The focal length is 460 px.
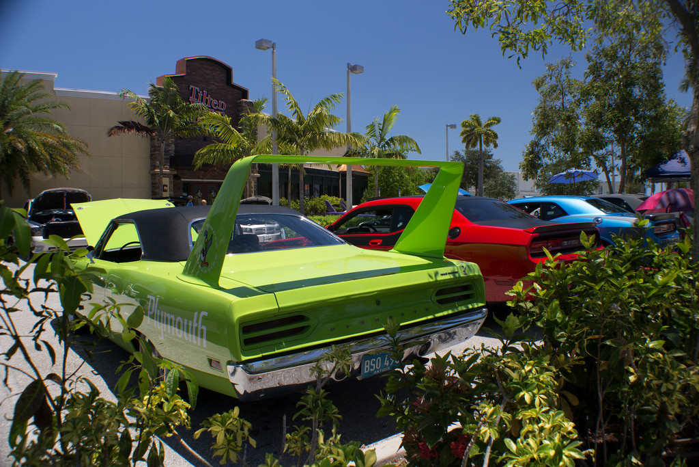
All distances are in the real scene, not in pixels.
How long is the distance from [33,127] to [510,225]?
23.6m

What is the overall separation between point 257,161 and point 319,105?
654 inches

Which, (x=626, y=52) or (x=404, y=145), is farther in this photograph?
(x=404, y=145)

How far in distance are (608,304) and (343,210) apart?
80.7 feet

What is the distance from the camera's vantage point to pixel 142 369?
1.42 m

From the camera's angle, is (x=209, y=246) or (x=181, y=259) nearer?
(x=209, y=246)

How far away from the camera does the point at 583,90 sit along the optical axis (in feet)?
55.1

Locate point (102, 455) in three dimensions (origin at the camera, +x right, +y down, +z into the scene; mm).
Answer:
(-723, 648, 1349)

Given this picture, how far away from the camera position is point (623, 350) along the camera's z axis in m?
1.76

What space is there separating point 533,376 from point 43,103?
2687cm

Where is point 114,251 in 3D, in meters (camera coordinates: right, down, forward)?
(-2.51, 0.20, 4.92)

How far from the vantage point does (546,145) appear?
747 inches

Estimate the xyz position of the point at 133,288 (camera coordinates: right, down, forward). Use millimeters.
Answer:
(-1495, 383, 3193)

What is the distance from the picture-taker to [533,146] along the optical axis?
19.2m

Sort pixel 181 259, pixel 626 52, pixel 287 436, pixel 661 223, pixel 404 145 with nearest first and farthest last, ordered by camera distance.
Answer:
pixel 287 436 < pixel 181 259 < pixel 661 223 < pixel 626 52 < pixel 404 145

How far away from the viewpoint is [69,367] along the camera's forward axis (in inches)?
166

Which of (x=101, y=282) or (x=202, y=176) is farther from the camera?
(x=202, y=176)

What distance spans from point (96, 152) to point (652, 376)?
2725 centimetres

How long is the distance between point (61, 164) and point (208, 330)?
22871 millimetres

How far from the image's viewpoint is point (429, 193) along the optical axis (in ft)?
12.0

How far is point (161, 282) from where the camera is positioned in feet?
9.64

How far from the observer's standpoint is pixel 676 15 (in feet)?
11.0

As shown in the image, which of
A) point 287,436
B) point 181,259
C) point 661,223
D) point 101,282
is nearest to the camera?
point 101,282
